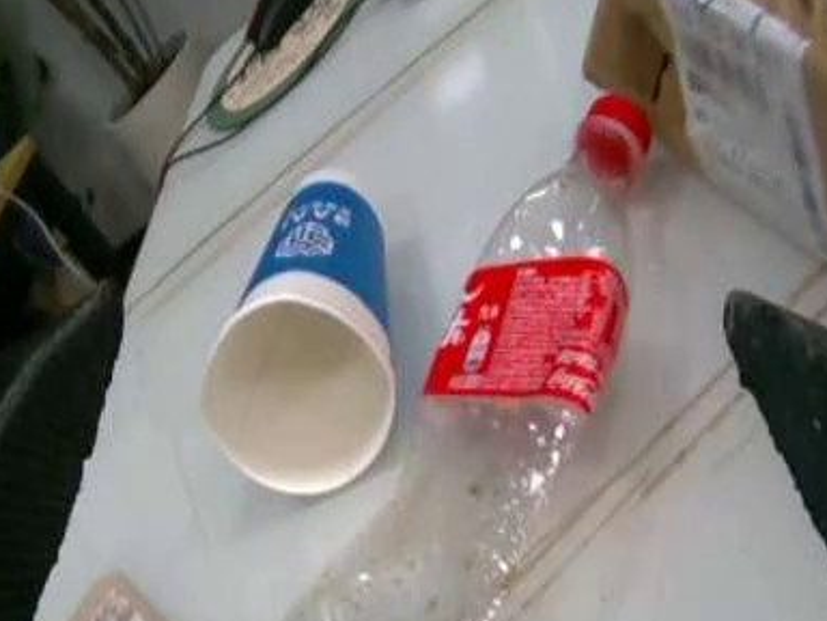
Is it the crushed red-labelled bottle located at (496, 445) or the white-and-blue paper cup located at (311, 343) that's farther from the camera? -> white-and-blue paper cup
